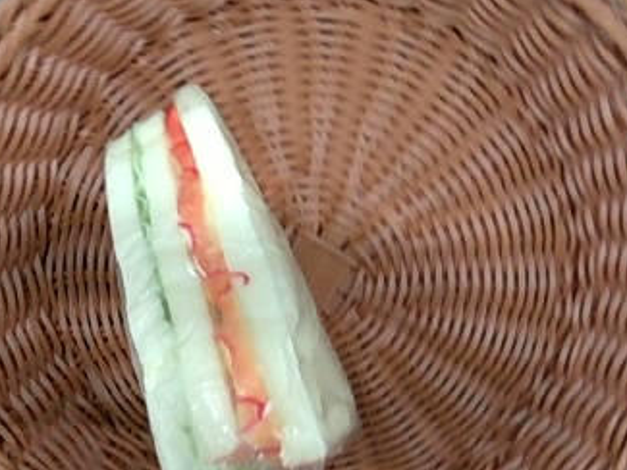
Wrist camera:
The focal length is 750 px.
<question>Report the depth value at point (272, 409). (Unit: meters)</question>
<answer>I'd estimate 0.205 meters.</answer>
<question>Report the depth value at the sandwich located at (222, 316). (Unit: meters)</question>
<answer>I'd estimate 0.220 meters.</answer>
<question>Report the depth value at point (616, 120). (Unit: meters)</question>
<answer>I'd estimate 0.276 meters.</answer>
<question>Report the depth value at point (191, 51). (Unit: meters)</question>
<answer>I'd estimate 0.296 meters.</answer>
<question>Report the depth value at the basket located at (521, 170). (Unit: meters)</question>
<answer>I'd estimate 0.305 meters.</answer>
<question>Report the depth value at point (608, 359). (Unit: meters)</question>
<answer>I'd estimate 0.297 meters.</answer>
